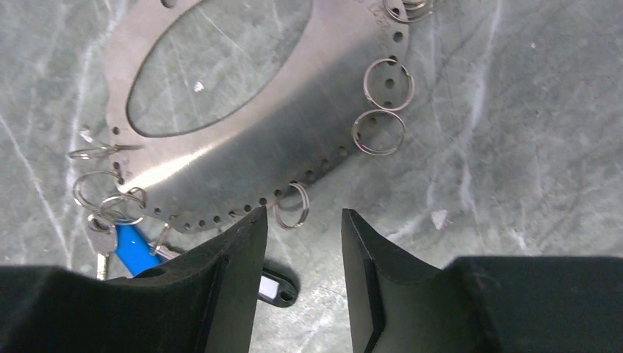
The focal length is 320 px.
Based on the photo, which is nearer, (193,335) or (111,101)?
(193,335)

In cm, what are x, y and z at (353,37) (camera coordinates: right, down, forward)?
(1.6, -6.1, 14.1)

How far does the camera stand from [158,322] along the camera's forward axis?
0.169 feet

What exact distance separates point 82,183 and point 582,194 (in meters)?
0.26

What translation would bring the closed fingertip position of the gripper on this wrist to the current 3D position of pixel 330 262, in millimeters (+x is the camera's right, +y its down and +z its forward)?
(13, 27, 18)

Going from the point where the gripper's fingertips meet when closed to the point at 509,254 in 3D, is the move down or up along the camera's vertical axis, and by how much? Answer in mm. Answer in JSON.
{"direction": "down", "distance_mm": 18}

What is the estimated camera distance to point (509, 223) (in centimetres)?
14.6

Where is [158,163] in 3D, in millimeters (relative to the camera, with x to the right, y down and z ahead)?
(-87, -6, 173)

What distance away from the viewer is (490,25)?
13.0 cm

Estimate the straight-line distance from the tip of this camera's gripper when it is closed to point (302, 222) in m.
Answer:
0.02

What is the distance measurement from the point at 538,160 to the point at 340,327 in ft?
0.42

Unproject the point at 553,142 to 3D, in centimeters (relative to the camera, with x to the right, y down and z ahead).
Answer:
(10.1, -1.4, 13.5)

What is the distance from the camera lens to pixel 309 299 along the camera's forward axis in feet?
0.57

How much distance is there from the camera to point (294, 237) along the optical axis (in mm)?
168

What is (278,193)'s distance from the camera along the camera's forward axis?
0.16 m

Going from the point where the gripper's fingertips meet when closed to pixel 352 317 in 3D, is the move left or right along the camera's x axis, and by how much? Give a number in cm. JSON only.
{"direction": "right", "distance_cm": 1.8}

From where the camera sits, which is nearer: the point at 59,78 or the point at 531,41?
the point at 531,41

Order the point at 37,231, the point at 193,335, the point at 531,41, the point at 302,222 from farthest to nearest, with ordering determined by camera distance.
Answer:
the point at 37,231, the point at 302,222, the point at 531,41, the point at 193,335

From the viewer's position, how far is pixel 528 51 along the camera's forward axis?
0.424 ft

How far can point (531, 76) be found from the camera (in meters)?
0.13

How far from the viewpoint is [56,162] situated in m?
0.19

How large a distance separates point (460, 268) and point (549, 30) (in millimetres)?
139

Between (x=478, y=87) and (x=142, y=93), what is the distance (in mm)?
164

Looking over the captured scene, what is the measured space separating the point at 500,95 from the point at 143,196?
188 millimetres

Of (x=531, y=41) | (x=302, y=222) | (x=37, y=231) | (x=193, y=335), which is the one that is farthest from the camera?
(x=37, y=231)

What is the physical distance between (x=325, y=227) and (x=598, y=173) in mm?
122

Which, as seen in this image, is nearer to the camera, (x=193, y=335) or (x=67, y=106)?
(x=193, y=335)
